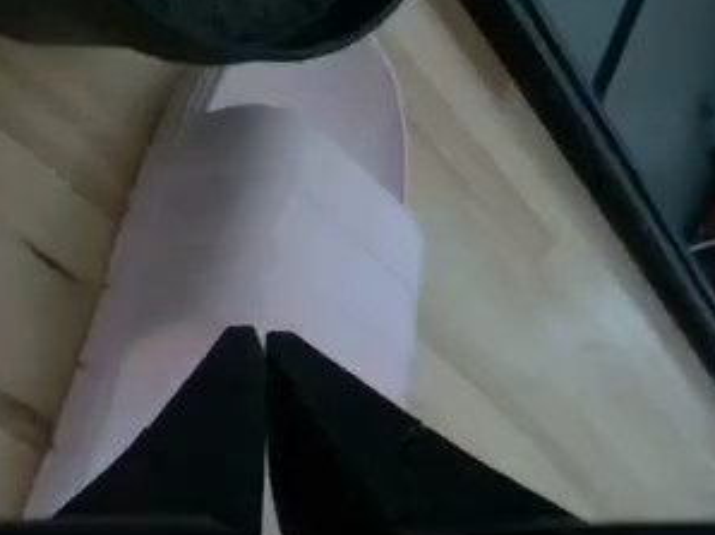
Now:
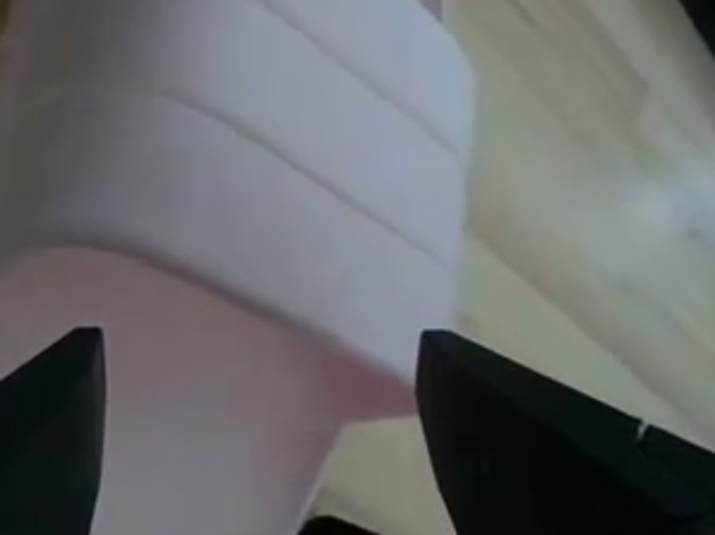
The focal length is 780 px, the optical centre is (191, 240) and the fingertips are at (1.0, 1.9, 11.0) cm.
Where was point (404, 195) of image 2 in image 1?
[378, 313]
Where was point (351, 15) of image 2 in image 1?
[349, 205]
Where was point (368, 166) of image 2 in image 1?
[355, 295]
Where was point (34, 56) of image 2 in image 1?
[165, 216]
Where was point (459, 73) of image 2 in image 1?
[413, 237]
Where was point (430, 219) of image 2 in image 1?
[395, 329]
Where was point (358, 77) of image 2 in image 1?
[351, 242]
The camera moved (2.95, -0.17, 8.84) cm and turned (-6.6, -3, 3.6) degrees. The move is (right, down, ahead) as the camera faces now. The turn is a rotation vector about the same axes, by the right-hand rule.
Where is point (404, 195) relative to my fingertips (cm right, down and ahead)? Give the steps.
In image 1: (378, 313)
Lens distortion: small, but there's too little parallax to triangulate reliably
Depth by eye ≈ 14.1 cm
Right of the camera = (x − centre x) × depth ÷ focal length = (404 − 191) × 14.1 ÷ 780 = 3.9 cm
Down from the camera = (y − centre y) × depth ÷ focal length = (195 − 240) × 14.1 ÷ 780 = -0.8 cm
From the fingertips = (right, down, depth) − fingertips = (3.9, -0.8, 14.1) − (1.0, 1.9, 11.0) = (2.9, -2.7, 3.1) cm
Would closing now pinch that exact spot? no
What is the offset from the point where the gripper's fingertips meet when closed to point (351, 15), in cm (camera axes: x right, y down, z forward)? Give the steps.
In image 1: (349, 205)
Lens distortion: small
With the camera's turn undone = (349, 205) rotated by (6.6, 3, -3.6) degrees = (389, 102)
Shift in y = 102 − 15 = 87 px
Pixels from centre = 102 − 240 = -138 px
Depth = (focal length × move down − pixels from centre × move ahead) ÷ shift = (780 × (-0.17) − (-138) × 8.84) ÷ 87 = (-132.6 − (-1219.92)) ÷ 87 = 1087.32 ÷ 87 = 12.5 cm
Right of the camera = (x − centre x) × depth ÷ focal length = (351 − 191) × 12.5 ÷ 780 = 2.6 cm
Down from the camera = (y − centre y) × depth ÷ focal length = (15 − 240) × 12.5 ÷ 780 = -3.6 cm
From the fingertips = (right, down, depth) − fingertips = (2.6, -3.6, 12.5) − (1.0, 1.9, 11.0) = (1.6, -5.5, 1.5) cm
Would closing now pinch that exact spot? no
